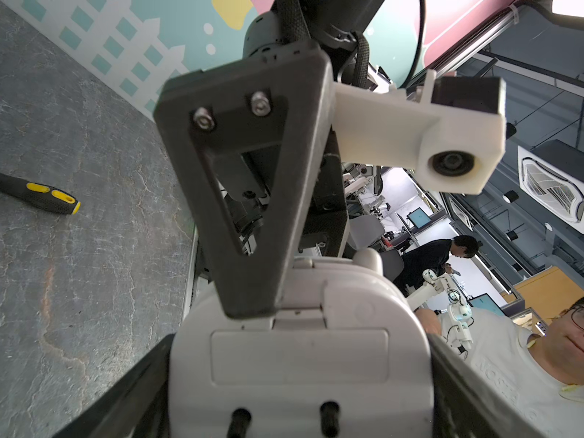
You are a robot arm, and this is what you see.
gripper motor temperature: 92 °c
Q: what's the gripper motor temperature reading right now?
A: the gripper motor is at 92 °c.
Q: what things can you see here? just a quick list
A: tool handle, grey surface, robot parts, painted wall, people, monitors, ceiling unit
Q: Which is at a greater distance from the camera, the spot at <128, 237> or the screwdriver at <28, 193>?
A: the spot at <128, 237>
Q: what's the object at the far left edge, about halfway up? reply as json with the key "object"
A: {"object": "black and yellow screwdriver handle"}
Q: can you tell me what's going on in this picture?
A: a tilted close-up of white and dark robot hardware in a workshop-like room, with a grey surface on the left and a couple of people on the right.
